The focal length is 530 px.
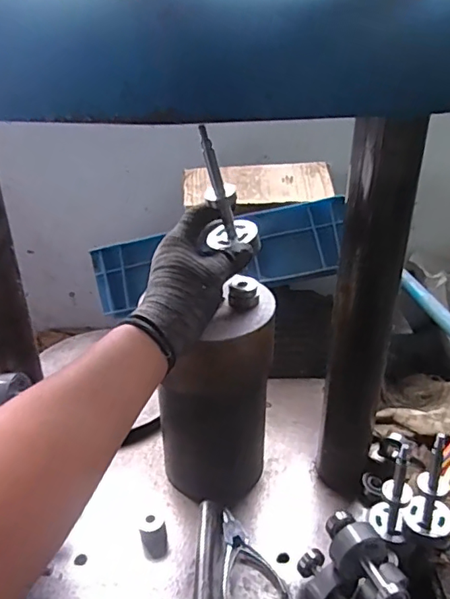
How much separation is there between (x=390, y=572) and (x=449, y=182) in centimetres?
89.3

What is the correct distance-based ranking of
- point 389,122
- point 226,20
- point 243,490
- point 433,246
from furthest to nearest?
point 433,246 → point 243,490 → point 389,122 → point 226,20

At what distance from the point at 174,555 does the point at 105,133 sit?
84.2 centimetres

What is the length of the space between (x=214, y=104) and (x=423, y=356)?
1.014m

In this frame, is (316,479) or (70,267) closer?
(316,479)

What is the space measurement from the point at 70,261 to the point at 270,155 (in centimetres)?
51.2

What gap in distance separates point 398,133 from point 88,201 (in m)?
0.860

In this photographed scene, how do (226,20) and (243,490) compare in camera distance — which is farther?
(243,490)

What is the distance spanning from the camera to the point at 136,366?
418 mm

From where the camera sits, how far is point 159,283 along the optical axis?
1.558ft

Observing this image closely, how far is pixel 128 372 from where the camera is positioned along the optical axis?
410mm

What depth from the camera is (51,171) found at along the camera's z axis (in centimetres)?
113.4

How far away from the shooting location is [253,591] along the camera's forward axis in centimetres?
55.7

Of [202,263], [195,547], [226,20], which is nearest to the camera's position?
[226,20]

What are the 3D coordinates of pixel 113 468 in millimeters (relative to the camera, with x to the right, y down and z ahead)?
(-148, 225, 702)

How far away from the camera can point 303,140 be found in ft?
3.539

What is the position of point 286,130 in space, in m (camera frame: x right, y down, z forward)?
(0.124, -0.345, 1.068)

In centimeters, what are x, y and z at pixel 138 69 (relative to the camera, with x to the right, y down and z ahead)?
(-6.1, -16.2, 37.0)

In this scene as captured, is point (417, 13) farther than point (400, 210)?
No

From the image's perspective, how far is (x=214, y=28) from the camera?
35.8 cm

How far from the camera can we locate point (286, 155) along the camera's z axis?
3.590 ft

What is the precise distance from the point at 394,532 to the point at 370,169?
411 mm

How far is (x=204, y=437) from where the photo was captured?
0.614 metres
